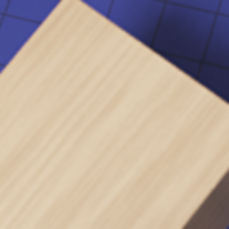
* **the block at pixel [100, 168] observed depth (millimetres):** 151
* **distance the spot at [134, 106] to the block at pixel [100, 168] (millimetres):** 13
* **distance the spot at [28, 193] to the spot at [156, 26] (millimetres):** 69
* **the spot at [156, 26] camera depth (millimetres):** 205
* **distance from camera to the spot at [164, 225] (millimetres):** 146
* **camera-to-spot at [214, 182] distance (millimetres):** 147
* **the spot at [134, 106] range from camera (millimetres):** 153
